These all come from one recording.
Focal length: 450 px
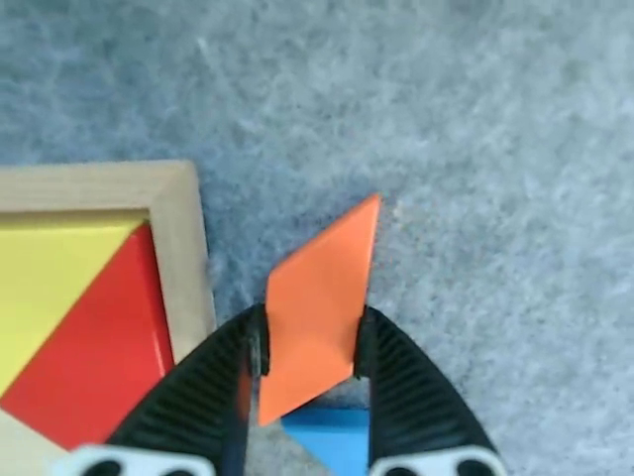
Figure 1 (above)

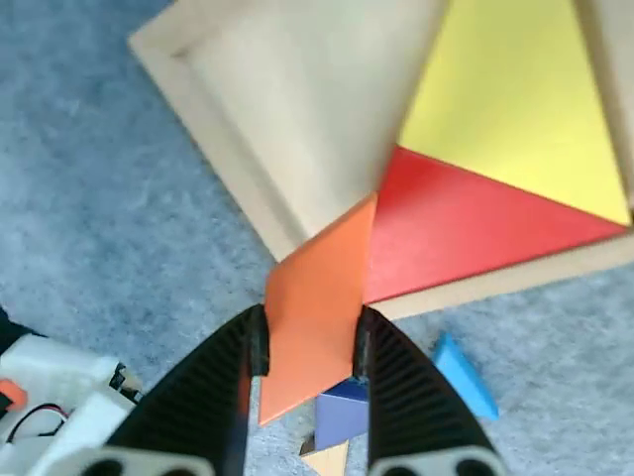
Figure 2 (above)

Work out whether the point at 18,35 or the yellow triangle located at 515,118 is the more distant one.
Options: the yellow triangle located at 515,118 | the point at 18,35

the point at 18,35

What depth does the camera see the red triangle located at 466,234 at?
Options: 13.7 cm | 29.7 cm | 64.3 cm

13.7 cm

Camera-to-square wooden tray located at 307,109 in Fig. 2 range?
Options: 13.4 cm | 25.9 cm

13.4 cm

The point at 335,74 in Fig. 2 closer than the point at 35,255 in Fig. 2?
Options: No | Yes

Yes

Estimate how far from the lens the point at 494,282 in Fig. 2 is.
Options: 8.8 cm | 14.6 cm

14.6 cm

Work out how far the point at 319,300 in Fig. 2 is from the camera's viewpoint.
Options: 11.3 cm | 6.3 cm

11.3 cm

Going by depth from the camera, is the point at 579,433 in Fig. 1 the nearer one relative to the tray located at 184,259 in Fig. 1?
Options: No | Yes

No

